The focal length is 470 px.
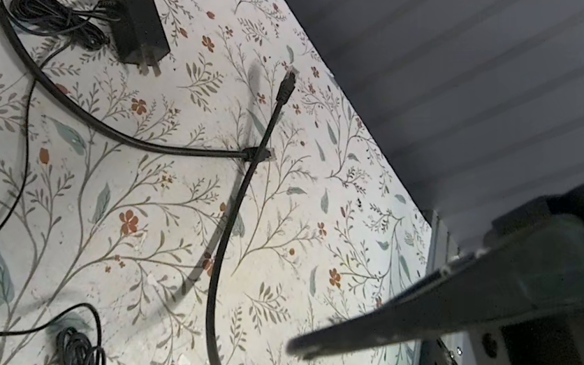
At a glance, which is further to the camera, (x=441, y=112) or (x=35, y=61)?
(x=441, y=112)

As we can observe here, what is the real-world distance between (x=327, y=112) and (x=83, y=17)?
0.344m

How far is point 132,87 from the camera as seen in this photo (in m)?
0.352

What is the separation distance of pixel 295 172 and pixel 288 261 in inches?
3.76

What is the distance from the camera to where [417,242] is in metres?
0.669

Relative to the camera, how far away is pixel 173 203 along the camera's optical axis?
349 mm

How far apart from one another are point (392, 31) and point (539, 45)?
0.172 m

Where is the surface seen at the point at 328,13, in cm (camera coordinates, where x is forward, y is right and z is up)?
(65.9, 4.9, 22.4)

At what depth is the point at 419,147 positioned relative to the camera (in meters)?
0.718

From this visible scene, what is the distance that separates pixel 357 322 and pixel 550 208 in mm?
75

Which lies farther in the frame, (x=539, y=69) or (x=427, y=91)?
(x=427, y=91)

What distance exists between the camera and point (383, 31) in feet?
2.127

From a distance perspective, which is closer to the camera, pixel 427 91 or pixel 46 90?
pixel 46 90

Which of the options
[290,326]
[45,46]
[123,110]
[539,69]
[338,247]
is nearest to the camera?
[45,46]

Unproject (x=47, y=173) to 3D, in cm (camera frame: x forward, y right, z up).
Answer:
(27.4, -15.1, 0.5)

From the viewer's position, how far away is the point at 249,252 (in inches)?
15.63

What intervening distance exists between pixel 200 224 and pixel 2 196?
0.490 feet

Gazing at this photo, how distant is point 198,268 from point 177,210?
0.043 m

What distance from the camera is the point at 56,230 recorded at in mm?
267

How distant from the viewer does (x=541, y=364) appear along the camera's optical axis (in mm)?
162

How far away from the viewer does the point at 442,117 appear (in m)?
0.684

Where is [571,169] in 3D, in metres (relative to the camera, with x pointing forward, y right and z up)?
(0.665, 0.355, 0.020)

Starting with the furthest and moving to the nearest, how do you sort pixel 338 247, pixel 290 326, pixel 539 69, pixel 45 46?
pixel 539 69, pixel 338 247, pixel 290 326, pixel 45 46
